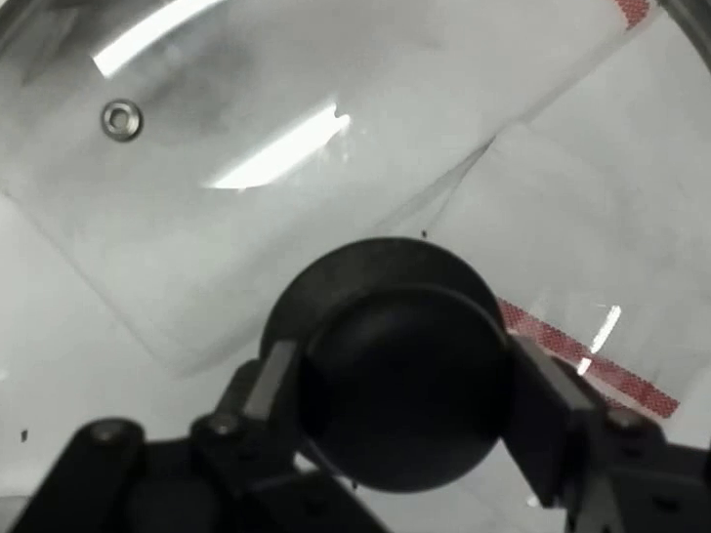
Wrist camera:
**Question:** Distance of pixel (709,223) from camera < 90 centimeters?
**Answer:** yes

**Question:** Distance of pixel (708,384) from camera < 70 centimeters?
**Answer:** yes

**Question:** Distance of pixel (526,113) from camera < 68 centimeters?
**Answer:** yes

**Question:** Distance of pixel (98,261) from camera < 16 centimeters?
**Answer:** no

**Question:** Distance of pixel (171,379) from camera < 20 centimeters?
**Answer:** no

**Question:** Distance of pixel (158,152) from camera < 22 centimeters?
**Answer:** no

